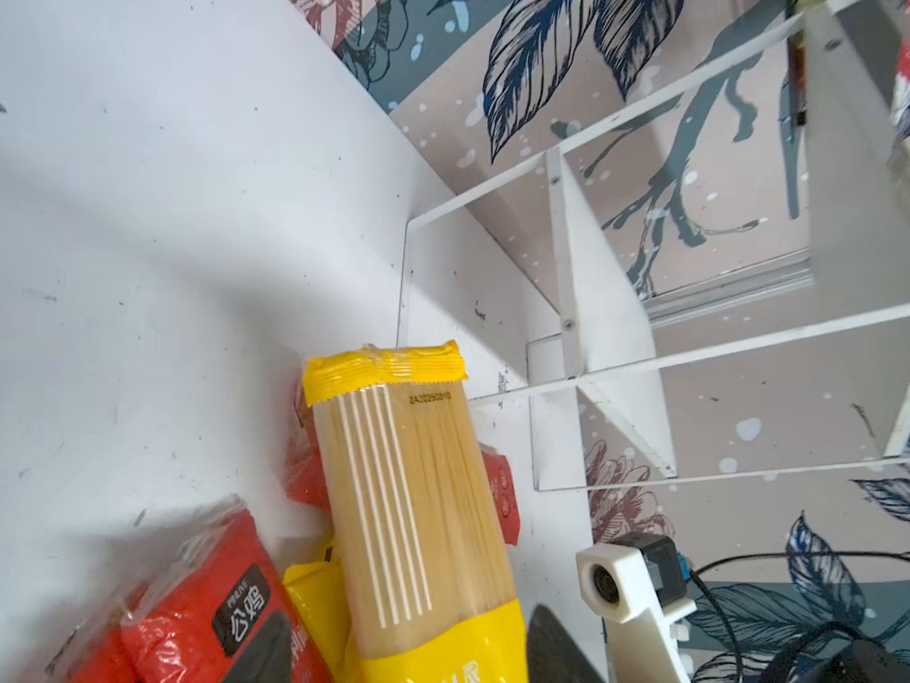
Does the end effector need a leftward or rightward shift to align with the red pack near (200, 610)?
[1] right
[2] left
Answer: 2
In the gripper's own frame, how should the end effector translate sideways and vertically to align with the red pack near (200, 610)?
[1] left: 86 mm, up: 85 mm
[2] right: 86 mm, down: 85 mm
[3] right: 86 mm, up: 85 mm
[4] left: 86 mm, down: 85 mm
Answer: 4
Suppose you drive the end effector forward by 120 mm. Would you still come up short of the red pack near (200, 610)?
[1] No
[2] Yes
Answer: 1
